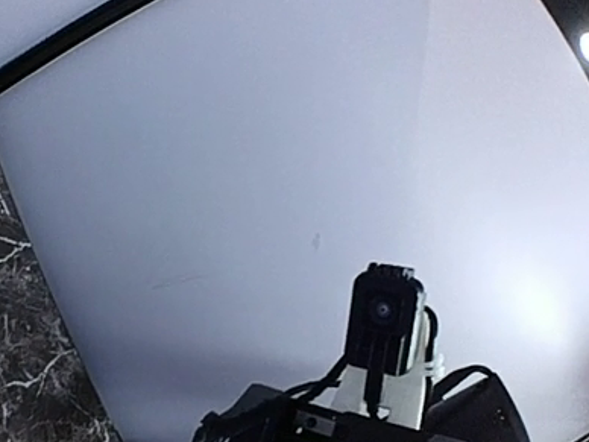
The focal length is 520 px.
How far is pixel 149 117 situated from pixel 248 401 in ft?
2.182

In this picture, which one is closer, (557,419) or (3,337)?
(3,337)

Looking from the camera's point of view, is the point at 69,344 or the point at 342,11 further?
the point at 342,11

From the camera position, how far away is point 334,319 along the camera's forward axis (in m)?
0.778

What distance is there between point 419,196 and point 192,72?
412 millimetres

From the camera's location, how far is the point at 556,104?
0.782 m

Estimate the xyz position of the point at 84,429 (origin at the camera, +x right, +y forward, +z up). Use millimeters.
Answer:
(-278, 621, -281)

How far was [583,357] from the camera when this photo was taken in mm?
755

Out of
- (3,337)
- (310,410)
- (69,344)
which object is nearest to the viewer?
(310,410)

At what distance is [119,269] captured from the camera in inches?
31.35

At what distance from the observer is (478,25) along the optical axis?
79.8 cm

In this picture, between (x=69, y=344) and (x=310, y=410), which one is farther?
(x=69, y=344)

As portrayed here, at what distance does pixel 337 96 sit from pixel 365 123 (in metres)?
0.060

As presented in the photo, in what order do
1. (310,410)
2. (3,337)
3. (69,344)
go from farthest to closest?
(69,344), (3,337), (310,410)

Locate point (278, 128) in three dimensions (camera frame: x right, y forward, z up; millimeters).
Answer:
(-24, 802, 143)

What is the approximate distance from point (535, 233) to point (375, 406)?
62.3 cm

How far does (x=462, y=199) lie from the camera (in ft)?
2.563

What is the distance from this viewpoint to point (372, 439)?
0.235 metres

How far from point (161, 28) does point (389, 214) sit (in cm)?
48.5

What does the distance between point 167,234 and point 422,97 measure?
1.495ft

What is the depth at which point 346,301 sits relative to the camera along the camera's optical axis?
77.9cm

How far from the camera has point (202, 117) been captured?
31.84 inches

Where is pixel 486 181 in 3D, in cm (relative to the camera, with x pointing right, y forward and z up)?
(30.2, 78.1, 6.3)
